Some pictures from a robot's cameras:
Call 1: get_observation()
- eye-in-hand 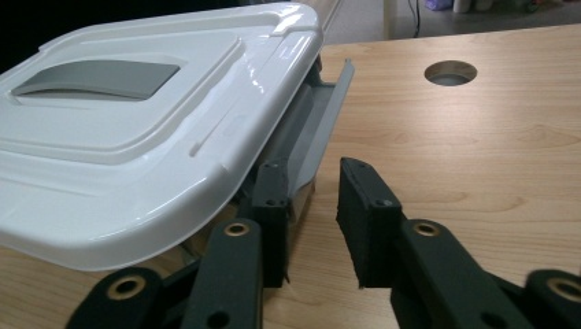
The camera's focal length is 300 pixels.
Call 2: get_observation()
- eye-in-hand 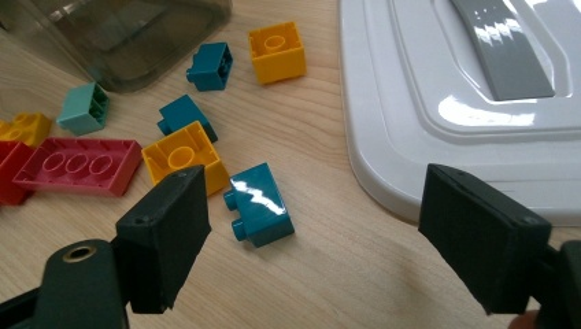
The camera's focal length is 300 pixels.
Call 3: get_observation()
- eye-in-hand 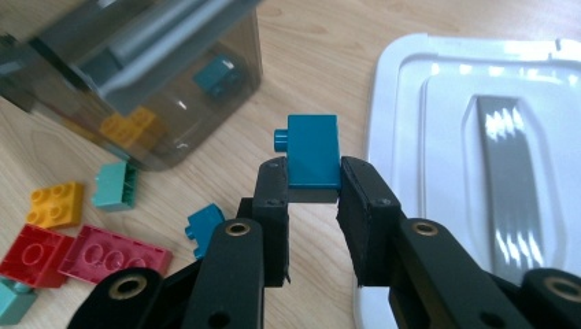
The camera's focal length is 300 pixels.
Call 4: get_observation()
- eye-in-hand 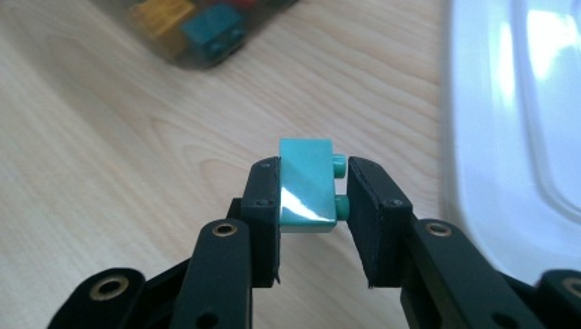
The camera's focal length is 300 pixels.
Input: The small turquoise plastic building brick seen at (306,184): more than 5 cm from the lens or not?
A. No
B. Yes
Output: B
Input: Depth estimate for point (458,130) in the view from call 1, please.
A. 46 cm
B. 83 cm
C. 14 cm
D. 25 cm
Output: D
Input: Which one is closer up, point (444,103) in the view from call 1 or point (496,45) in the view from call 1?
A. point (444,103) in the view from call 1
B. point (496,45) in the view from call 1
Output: A
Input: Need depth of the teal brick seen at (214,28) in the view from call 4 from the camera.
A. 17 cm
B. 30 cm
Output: A
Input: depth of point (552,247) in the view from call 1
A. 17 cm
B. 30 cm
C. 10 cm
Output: A
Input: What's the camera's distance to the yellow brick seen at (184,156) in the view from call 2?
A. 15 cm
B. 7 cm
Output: A
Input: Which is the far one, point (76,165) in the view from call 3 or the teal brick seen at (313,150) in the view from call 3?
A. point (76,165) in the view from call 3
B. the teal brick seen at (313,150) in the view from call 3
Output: A
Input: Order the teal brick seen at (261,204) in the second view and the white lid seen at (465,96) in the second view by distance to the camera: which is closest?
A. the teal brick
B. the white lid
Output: A
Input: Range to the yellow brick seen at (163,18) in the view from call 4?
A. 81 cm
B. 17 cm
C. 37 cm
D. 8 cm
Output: B
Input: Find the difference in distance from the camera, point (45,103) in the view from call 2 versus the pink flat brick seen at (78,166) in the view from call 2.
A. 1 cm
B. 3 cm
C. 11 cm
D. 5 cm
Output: D
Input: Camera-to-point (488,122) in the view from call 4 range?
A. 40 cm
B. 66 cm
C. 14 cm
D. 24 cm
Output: C
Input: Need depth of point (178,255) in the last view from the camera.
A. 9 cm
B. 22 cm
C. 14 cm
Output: C
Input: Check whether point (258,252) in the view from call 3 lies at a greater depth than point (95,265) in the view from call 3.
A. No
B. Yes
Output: A
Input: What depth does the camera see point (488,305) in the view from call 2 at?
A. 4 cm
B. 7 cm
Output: B
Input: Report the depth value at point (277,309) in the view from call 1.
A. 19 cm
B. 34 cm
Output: A
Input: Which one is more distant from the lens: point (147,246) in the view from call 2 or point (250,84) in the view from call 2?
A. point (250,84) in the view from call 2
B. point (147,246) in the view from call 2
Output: A
